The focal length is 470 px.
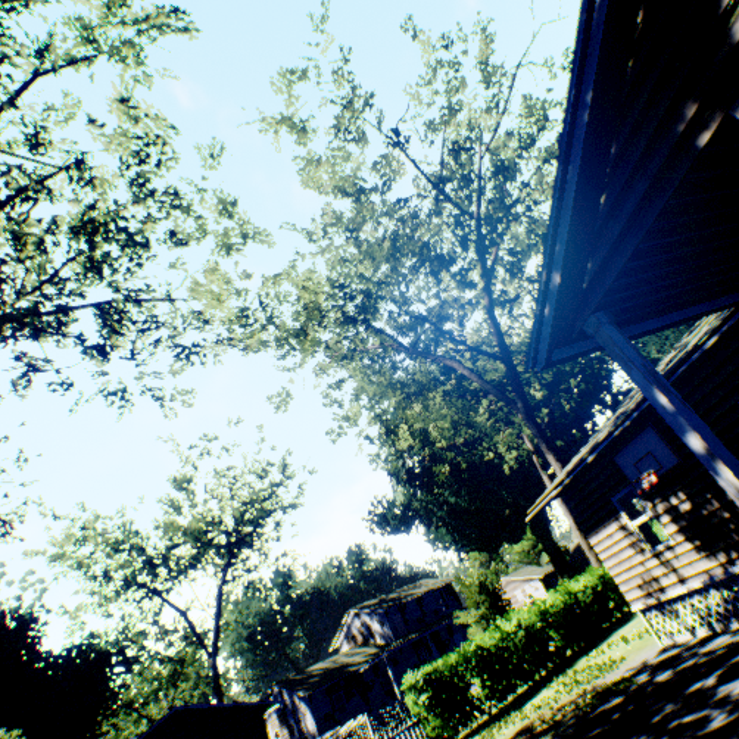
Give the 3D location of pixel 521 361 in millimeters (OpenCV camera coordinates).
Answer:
(10565, -616, 31515)

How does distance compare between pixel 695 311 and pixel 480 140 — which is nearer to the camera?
pixel 695 311

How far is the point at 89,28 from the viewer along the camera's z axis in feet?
40.4

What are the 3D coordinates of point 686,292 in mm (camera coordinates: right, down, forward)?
(4129, -1010, 5752)

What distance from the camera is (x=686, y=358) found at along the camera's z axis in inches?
318

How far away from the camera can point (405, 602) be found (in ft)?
165

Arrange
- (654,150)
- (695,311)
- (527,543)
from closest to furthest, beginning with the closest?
(654,150) → (695,311) → (527,543)

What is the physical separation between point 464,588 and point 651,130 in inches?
955

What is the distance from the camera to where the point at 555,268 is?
4.77 meters

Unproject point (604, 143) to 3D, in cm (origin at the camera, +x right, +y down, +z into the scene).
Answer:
(227, -218, 428)

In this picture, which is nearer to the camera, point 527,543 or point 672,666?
point 672,666

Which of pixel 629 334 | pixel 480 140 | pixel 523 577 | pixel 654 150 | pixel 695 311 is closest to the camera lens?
pixel 654 150

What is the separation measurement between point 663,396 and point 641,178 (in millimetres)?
2147

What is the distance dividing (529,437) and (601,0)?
3177cm

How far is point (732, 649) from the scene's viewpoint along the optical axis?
8831mm

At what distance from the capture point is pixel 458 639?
50608 mm

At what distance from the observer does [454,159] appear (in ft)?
60.3

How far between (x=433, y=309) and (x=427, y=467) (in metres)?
26.8

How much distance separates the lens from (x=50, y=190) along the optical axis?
35.8ft

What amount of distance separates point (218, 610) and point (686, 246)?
5282cm

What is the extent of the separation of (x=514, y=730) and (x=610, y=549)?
212 inches

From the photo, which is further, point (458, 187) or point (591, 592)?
point (591, 592)

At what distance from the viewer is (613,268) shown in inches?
185
